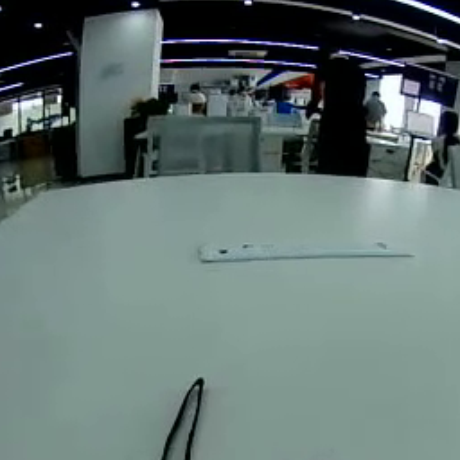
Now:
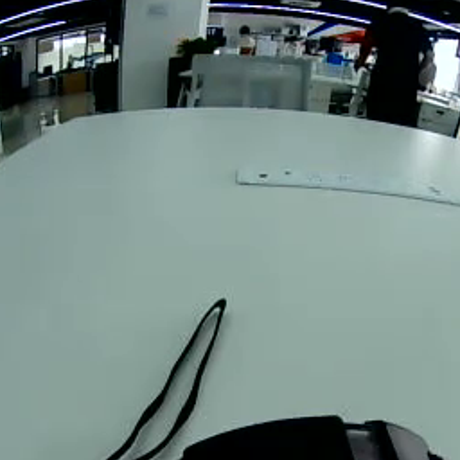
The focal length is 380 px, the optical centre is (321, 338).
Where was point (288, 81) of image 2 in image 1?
[240, 138]
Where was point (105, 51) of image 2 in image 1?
[62, 113]
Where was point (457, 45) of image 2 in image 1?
[401, 81]
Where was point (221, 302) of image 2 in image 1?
[199, 381]
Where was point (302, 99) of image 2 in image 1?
[255, 155]
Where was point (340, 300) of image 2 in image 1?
[303, 366]
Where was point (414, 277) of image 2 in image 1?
[368, 335]
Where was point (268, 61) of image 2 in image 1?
[220, 121]
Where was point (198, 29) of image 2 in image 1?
[151, 88]
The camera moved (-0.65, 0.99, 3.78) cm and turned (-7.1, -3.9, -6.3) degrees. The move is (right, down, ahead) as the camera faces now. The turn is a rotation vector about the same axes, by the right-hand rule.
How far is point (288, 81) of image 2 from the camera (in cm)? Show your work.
Same point in image 1: (240, 138)
Lens distortion: too large to triangulate
Depth ≈ 128.5 cm
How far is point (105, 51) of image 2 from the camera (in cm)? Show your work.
Same point in image 1: (62, 113)
Lens distortion: too large to triangulate
Depth ≈ 347.3 cm
